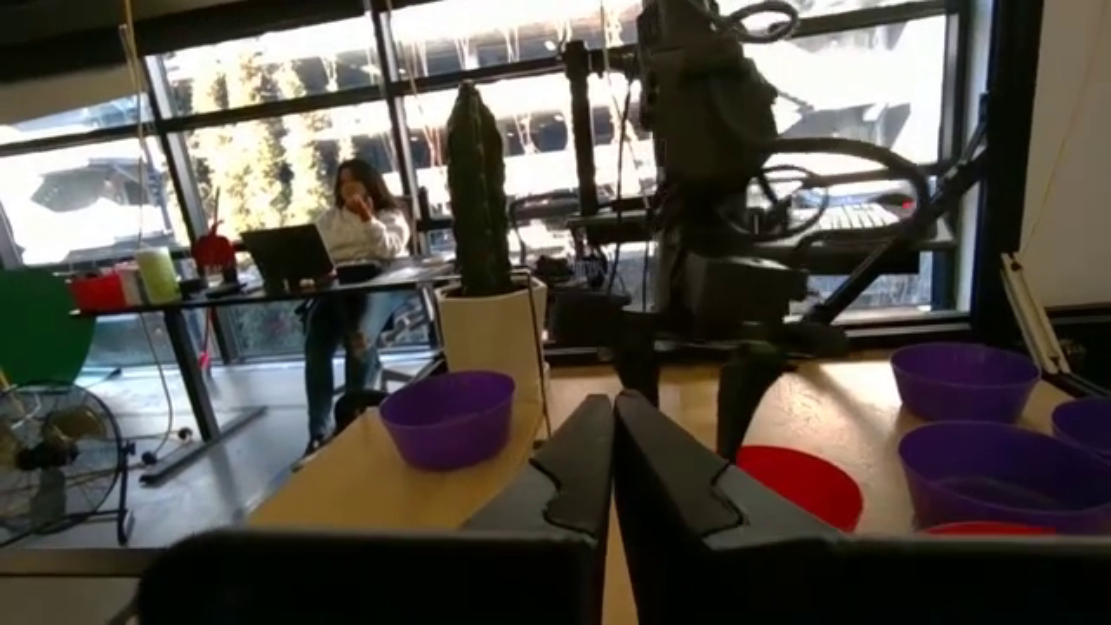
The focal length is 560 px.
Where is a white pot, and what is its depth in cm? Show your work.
Pixel: (492, 328)
Edges: (443, 342), (540, 342)
Size in pixels = 540 − 443 = 97 px
Real size ≈ 11.6 cm
Depth = focal length × real size / size in pixels = 560 × 11.6 / 97 = 67.0 cm
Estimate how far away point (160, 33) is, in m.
3.155
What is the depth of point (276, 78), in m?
3.281
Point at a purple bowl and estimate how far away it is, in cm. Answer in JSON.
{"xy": [981, 391], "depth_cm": 49.5}
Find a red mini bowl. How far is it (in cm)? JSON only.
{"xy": [808, 480], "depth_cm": 39.3}
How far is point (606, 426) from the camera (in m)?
0.086
